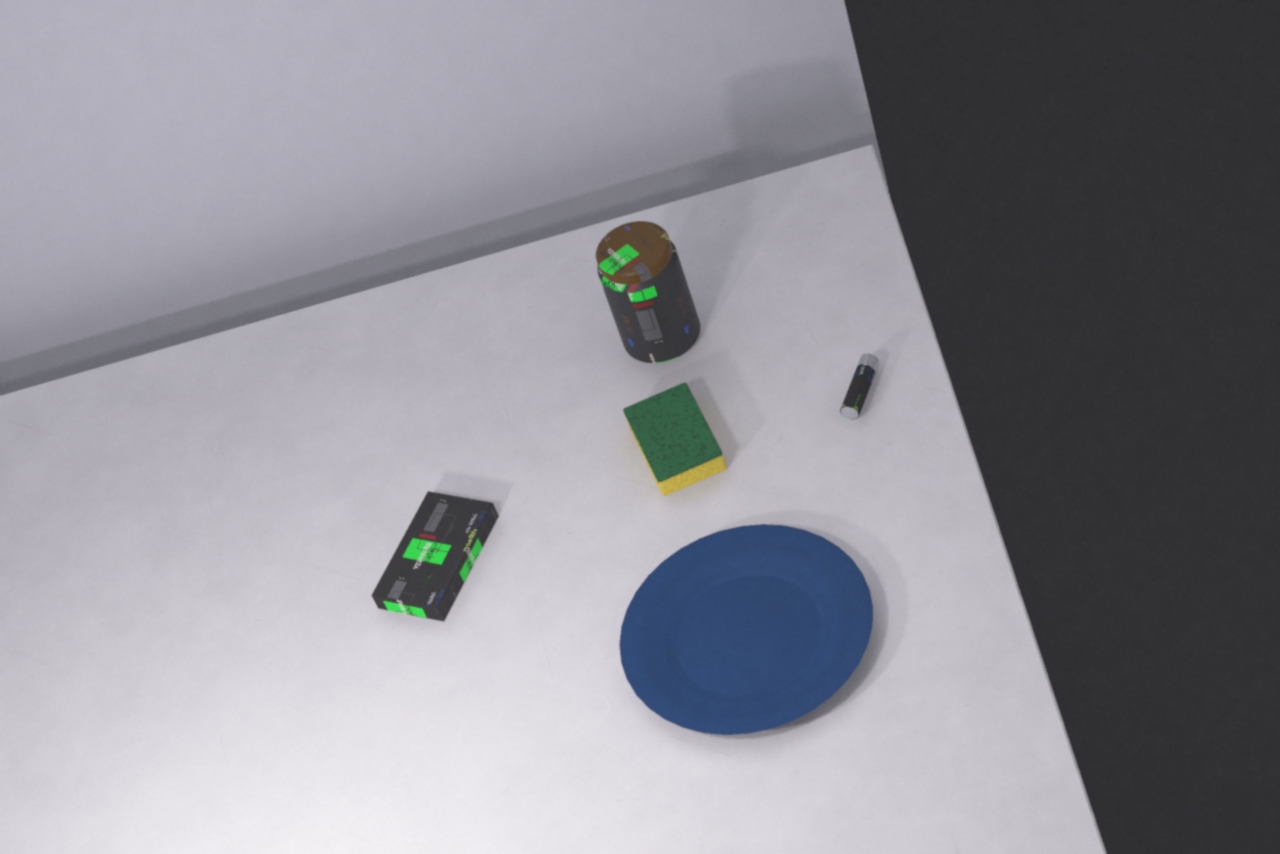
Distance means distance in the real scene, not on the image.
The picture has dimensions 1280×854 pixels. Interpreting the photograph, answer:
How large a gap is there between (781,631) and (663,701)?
12.0cm

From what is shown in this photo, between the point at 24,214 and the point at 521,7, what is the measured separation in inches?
21.37

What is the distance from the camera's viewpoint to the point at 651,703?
222.4cm

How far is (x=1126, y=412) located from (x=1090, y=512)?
0.530 ft

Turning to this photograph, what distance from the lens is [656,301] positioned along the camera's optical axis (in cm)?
243.4

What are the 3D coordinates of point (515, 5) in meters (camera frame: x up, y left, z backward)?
(0.405, 0.120, -2.539)

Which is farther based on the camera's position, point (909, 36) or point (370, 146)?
point (909, 36)

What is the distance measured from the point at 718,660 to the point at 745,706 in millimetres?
60

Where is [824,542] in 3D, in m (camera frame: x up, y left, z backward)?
(-0.100, -0.160, -2.292)

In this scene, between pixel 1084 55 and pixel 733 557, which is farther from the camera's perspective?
pixel 1084 55

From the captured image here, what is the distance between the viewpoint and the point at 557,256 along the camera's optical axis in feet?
8.628

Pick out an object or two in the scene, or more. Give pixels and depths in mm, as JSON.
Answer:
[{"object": "box", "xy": [435, 556], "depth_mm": 2380}, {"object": "sponge", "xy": [675, 439], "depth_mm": 2397}]

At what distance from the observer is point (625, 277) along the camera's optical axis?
241.2 cm

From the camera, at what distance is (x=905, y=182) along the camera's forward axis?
3644 mm

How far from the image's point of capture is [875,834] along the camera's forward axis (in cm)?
210.7

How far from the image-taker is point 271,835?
7.377ft

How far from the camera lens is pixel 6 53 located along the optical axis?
2.489 metres

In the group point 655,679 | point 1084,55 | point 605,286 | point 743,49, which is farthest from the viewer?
point 1084,55
